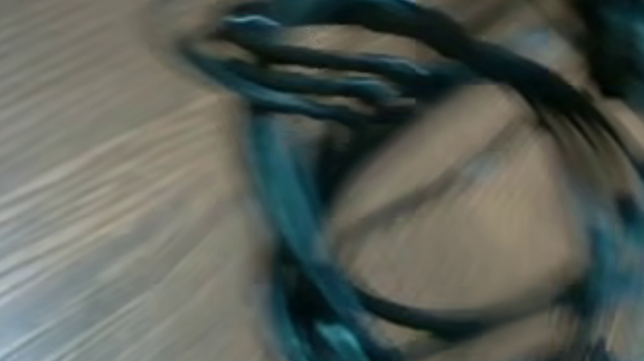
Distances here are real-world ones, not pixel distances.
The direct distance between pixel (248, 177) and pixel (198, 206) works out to 47 mm.
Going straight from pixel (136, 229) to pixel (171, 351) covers 79 mm.
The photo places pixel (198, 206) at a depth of 456 mm.
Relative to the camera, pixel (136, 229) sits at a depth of 428 mm.
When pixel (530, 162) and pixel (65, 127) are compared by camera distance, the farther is pixel (530, 162).
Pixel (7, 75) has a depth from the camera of 443 mm.
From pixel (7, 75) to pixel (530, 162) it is 463 mm.
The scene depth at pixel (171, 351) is 397 mm.
